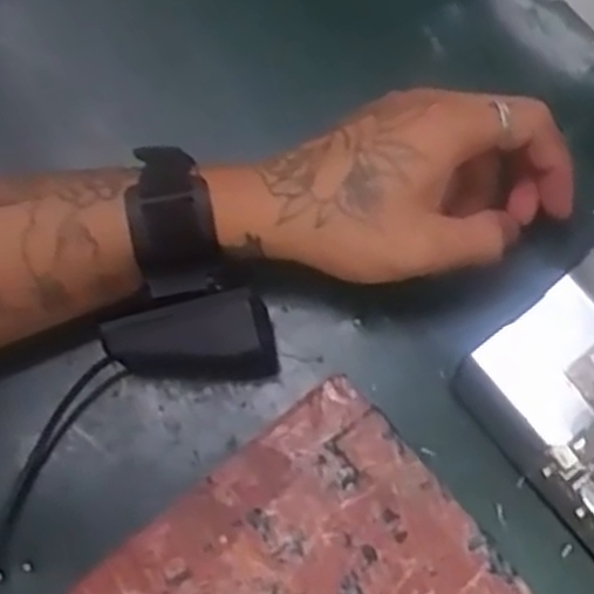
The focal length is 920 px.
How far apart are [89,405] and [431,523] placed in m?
0.165

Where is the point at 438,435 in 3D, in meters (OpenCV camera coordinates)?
(0.065, 0.063, 0.413)

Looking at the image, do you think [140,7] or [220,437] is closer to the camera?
[220,437]

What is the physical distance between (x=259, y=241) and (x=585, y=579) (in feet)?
0.670

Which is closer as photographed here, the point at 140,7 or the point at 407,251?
the point at 407,251

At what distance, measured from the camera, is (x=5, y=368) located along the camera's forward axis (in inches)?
17.14

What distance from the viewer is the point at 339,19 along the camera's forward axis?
0.483m

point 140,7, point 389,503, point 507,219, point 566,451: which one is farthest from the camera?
point 140,7

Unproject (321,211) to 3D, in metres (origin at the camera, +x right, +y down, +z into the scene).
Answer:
(0.010, -0.035, 0.379)

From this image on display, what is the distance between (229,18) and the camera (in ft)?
1.607

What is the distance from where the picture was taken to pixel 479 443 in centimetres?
41.0

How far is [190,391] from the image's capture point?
429 millimetres

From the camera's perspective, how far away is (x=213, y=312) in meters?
0.393

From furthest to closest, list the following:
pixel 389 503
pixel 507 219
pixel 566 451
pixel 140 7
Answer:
pixel 140 7, pixel 507 219, pixel 389 503, pixel 566 451

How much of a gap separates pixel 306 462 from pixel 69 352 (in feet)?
0.430

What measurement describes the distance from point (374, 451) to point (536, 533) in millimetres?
88

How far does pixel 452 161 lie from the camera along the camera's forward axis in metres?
0.384

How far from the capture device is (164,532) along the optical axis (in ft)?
1.230

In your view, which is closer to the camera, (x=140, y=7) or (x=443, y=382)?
(x=443, y=382)

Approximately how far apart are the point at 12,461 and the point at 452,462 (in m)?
0.197

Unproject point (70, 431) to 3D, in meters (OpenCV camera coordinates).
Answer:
(-0.101, 0.061, 0.424)

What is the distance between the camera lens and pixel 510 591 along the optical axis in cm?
35.6

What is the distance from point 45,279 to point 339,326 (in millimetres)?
132
